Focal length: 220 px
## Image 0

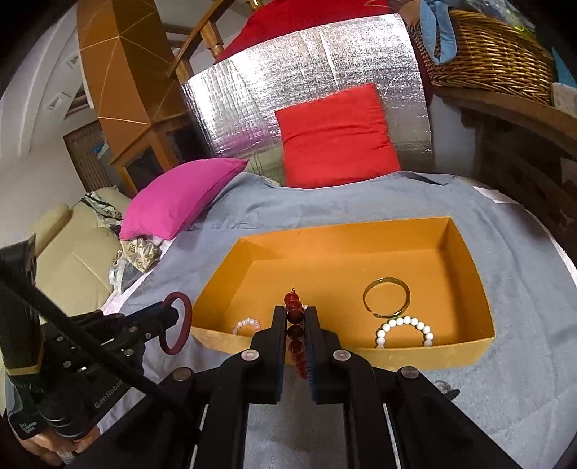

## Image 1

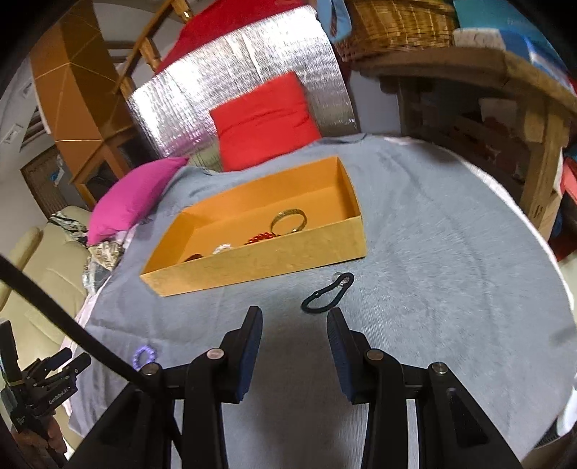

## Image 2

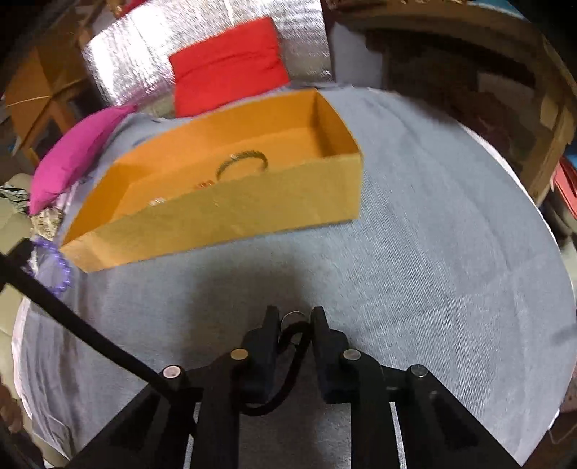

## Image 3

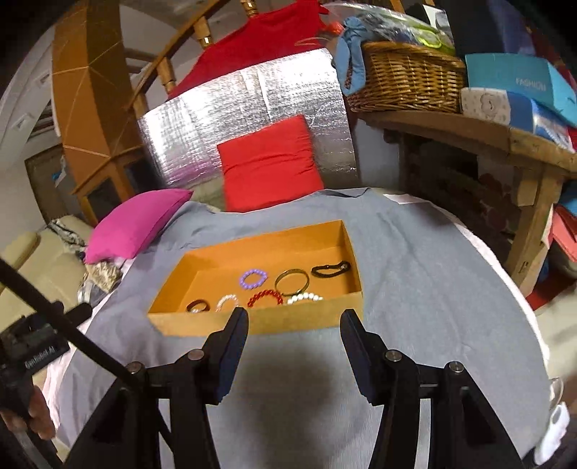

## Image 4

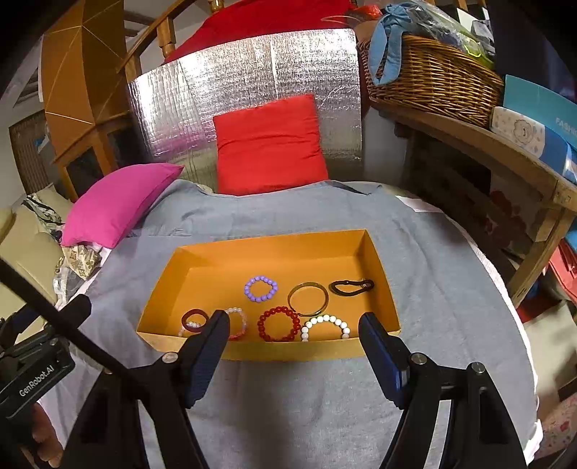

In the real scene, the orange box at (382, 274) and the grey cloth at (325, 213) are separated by 0.277 m, point to point.
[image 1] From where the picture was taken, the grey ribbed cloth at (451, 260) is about 0.214 m away.
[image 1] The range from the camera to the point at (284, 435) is 0.152 m.
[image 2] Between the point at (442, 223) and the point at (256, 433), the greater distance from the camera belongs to the point at (442, 223).
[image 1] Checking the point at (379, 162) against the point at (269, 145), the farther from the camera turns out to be the point at (269, 145).
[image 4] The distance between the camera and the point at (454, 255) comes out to 0.370 m.
